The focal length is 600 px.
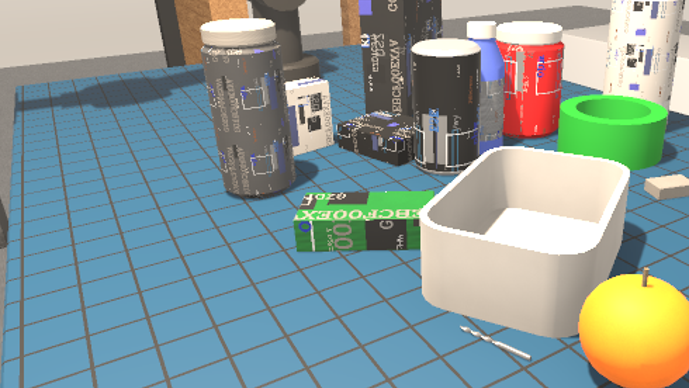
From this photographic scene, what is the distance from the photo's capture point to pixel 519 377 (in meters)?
0.316

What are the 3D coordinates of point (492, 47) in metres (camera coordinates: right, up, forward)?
(0.150, 0.148, 0.582)

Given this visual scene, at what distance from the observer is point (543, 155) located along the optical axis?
18.10 inches

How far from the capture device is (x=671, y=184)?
48.7 cm

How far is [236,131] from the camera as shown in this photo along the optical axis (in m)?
0.530

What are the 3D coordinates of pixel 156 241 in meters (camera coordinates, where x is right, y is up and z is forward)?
(-0.144, -0.037, 0.501)

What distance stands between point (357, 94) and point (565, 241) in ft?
1.606

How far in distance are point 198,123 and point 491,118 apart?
0.378m

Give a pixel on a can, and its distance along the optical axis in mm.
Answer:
(446, 104), 542 mm

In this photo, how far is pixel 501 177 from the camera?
18.97 inches

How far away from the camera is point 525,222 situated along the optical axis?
467 mm

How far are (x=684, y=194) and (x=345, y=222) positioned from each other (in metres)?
0.302

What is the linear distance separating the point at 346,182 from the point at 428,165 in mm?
80

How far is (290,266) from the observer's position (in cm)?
44.6

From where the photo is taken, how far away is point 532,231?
1.488ft

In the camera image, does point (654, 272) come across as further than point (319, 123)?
No

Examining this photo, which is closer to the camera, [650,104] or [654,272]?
[654,272]
